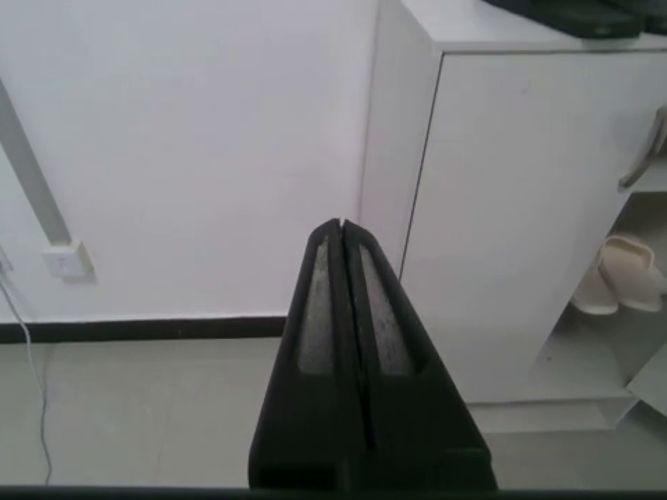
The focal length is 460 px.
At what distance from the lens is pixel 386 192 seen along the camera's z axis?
54.7 cm

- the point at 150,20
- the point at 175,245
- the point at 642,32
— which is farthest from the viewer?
the point at 175,245

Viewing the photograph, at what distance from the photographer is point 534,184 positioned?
460 mm

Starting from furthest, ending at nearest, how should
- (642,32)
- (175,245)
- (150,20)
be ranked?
(175,245) > (150,20) > (642,32)

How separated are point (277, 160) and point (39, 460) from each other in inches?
26.43

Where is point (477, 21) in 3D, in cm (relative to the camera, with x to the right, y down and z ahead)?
(12.0, -19.3, 38.9)

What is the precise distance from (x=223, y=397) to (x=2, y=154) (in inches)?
21.89

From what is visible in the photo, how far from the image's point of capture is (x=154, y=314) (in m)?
0.884

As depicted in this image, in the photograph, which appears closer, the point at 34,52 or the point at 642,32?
the point at 642,32

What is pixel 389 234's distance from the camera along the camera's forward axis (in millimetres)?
530

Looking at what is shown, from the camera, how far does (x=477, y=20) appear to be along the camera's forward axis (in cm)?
39.2

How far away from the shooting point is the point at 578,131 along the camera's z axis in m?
0.427

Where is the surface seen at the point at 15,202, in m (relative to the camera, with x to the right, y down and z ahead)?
(-0.511, -0.077, 0.689)

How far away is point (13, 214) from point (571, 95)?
2.608 ft

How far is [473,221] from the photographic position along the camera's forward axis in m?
0.480

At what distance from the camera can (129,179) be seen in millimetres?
686

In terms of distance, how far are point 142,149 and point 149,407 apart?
1.597 feet

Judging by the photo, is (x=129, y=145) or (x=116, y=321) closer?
(x=129, y=145)

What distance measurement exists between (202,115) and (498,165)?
0.413 meters

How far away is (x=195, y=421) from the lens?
0.821 m

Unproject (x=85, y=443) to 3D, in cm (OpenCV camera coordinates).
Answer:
(-44.9, 35.1, 77.7)

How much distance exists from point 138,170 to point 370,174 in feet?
1.161

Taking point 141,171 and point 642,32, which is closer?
point 642,32
